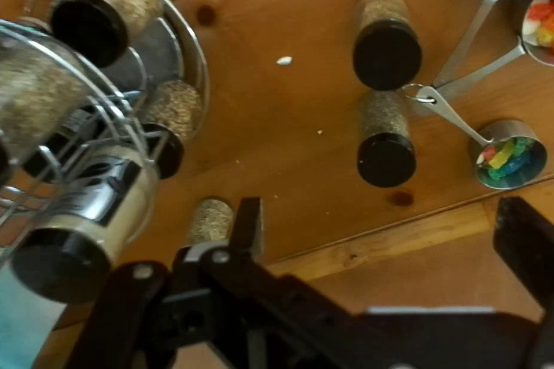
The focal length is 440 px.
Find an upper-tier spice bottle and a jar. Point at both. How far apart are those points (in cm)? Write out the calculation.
Upper-tier spice bottle: at (102, 17), depth ≈ 28.3 cm
Jar: at (65, 256), depth ≈ 22.4 cm
Difference in the image plane ≈ 14.3 cm
Depth difference = 28.3 - 22.4 = 5.9 cm
Straight-line distance = √(difference in the image plane² + depth difference²) = √(14.3² + 5.9²) = 15.5 cm
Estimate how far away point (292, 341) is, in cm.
8.4
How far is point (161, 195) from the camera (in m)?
0.50
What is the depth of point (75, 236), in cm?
22.7
